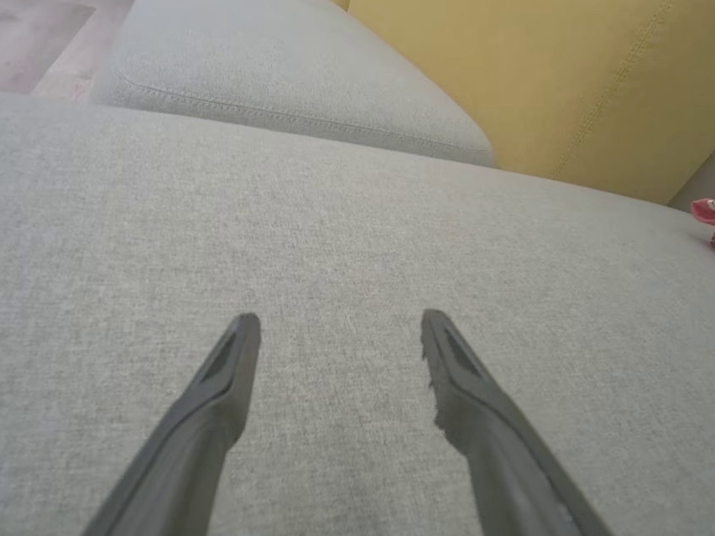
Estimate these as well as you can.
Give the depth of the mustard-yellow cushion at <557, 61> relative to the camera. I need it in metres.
That's 0.610 m.
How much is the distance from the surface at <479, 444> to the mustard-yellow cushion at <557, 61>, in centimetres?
I'd say 68.3 cm.
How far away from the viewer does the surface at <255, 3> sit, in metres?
Depth: 0.776 m.
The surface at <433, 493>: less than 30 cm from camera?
yes
